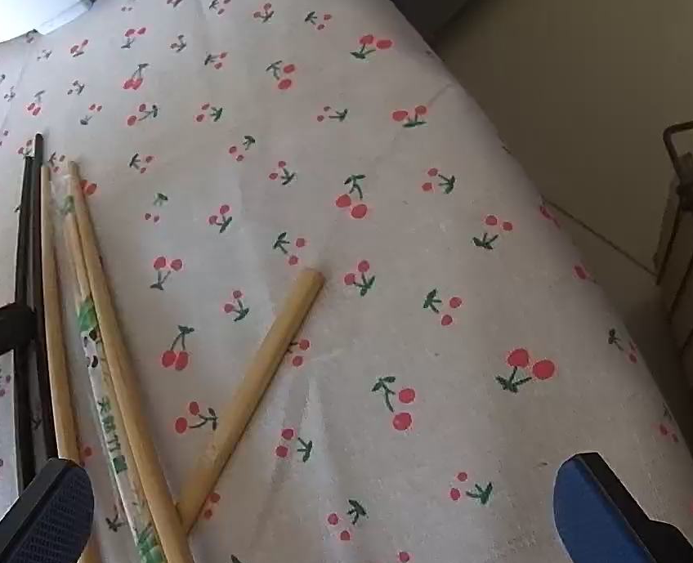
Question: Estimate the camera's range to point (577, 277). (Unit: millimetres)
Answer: 189

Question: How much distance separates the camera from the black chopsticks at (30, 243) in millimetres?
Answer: 267

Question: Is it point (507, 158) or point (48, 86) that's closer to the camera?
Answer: point (507, 158)

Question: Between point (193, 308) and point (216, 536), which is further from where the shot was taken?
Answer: point (193, 308)

